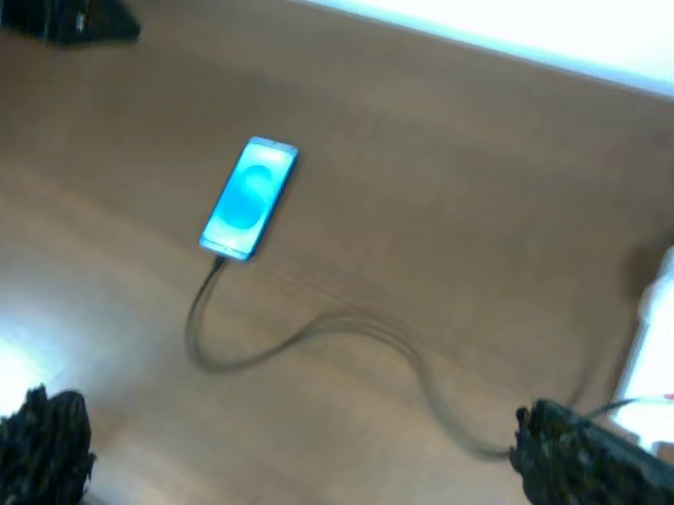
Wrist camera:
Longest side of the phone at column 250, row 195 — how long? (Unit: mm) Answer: Maybe 168 mm.
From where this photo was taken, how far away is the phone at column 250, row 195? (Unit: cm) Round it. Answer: It's 60 cm away.
